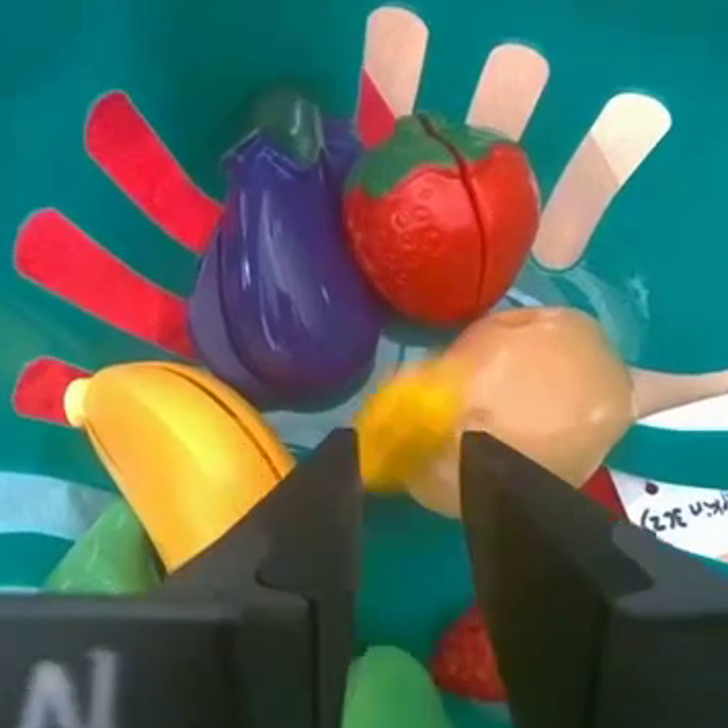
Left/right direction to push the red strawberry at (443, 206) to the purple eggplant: left.
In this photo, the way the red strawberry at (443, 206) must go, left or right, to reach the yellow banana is left.
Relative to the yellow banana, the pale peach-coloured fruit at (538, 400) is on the right in the image.
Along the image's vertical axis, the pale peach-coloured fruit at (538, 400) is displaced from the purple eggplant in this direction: down.
